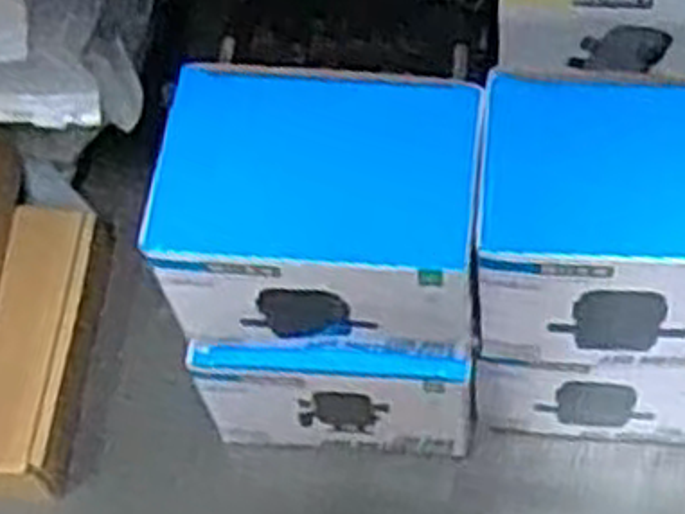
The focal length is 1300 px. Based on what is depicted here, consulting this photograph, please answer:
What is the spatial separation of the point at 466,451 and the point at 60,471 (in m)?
0.19

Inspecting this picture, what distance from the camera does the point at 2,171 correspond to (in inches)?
24.72

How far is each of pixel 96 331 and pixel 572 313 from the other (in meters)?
0.25

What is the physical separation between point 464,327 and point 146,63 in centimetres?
20.9

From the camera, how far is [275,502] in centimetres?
63.4

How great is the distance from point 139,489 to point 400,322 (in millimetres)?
188

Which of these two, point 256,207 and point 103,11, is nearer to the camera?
point 256,207

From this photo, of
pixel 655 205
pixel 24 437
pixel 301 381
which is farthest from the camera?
pixel 24 437

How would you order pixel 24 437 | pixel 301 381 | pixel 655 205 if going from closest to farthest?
pixel 655 205, pixel 301 381, pixel 24 437

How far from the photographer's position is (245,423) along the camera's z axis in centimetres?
59.2

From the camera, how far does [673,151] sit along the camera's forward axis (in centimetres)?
47.0

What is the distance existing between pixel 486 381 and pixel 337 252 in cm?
14.2

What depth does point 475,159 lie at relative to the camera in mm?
470

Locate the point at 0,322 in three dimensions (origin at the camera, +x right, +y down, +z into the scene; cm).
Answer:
(-15.5, 3.0, 61.3)

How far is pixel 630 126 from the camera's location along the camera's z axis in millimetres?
474

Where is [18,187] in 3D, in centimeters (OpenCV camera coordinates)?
(-15.5, -3.4, 64.1)

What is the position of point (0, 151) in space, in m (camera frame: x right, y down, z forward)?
(-0.159, -0.049, 0.624)

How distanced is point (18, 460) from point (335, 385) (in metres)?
0.15

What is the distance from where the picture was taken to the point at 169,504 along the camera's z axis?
2.061ft

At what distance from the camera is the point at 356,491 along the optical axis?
2.072ft

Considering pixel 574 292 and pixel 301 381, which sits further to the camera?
pixel 301 381

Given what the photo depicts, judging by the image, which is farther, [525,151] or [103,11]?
[103,11]

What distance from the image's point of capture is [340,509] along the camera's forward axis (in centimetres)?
63.7
